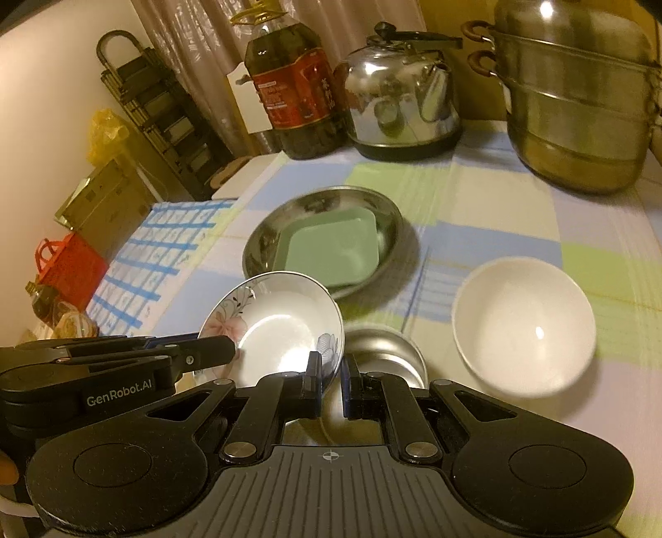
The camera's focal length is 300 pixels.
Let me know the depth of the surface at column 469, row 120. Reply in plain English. From the viewpoint of this photo, the surface at column 469, row 120 is 540 mm away.
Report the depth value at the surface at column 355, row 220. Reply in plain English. The scene depth at the surface at column 355, row 220 is 430 mm.
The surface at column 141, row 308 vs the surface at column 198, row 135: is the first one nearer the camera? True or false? true
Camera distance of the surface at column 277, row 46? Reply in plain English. In camera coordinates, the surface at column 277, row 46 has a depth of 423 mm.
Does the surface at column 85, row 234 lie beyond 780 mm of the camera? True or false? true
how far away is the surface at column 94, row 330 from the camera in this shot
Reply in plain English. The camera is separated from the surface at column 94, row 330 by 832 mm.
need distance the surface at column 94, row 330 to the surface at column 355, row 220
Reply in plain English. A string stretched from the surface at column 94, row 330 to the surface at column 355, row 220 would measure 965 mm.
